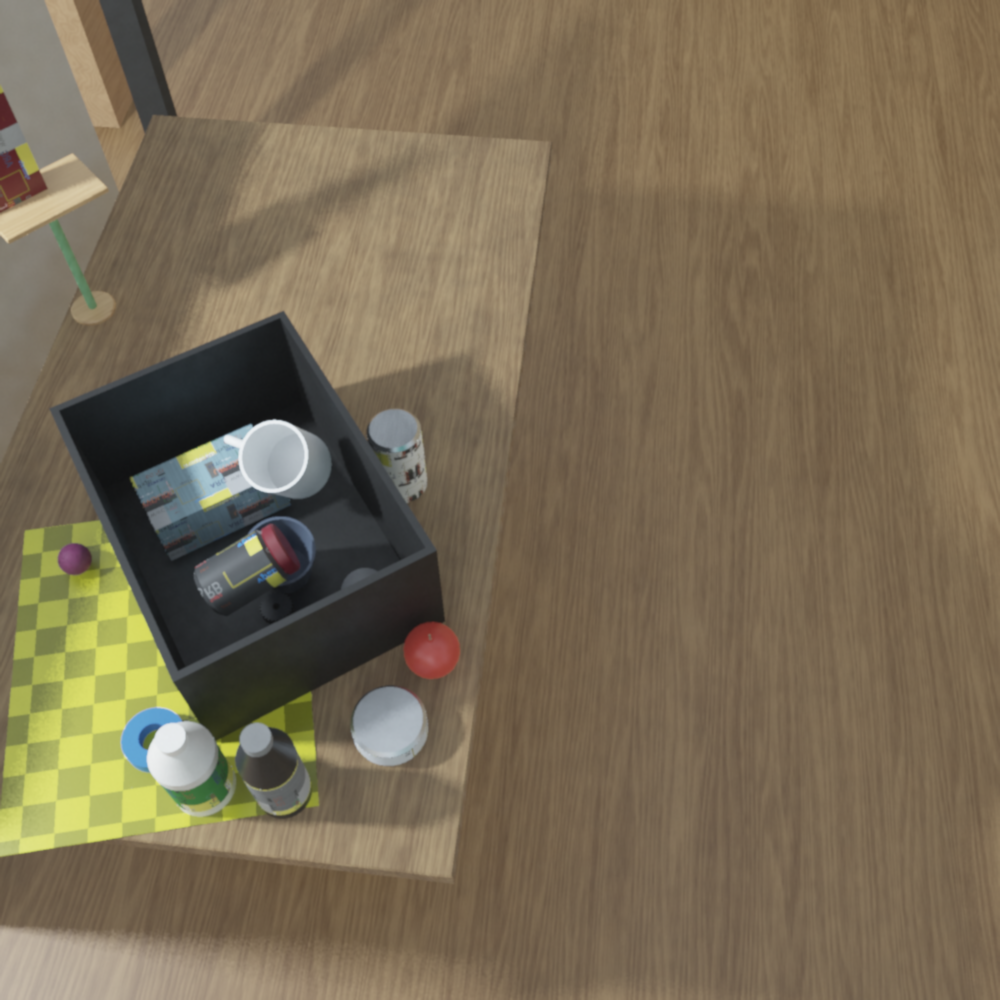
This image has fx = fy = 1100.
distance camera the bottle at pixel (x=191, y=768)
[A] 59 centimeters
[B] 111 centimeters
[B]
distance camera the can at pixel (x=389, y=725)
[A] 51 centimeters
[B] 188 centimeters
[C] 122 centimeters
[D] 79 centimeters
[C]
distance camera the spot at pixel (x=359, y=706)
[A] 72 centimeters
[B] 123 centimeters
[B]
distance camera the spot at pixel (x=403, y=379)
[A] 291 centimeters
[B] 153 centimeters
[B]
distance camera the spot at pixel (x=362, y=614)
[A] 120 centimeters
[B] 70 centimeters
[A]
